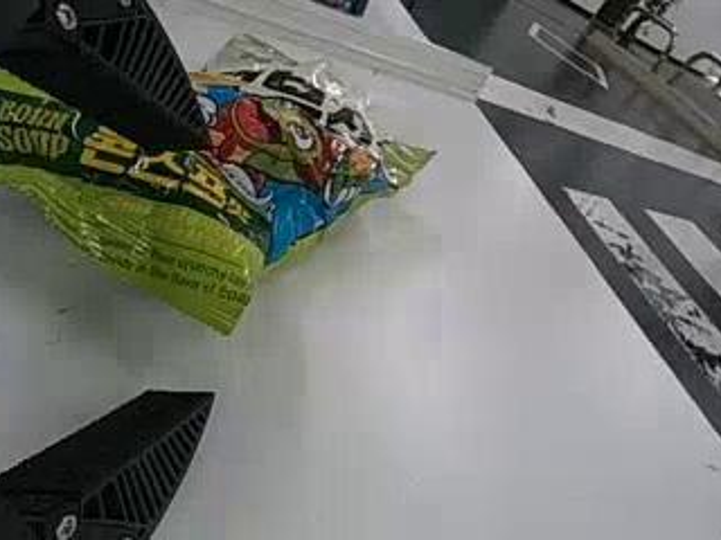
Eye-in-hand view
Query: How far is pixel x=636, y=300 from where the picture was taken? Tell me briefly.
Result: 6.8 feet.
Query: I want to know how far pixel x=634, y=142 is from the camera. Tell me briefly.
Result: 13.1 feet from the camera.
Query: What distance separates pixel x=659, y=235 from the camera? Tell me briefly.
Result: Maybe 8.9 feet.
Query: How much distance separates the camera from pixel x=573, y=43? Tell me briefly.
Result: Roughly 20.8 feet from the viewpoint.
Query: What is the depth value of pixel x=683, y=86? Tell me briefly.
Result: I'd estimate 22.3 feet.
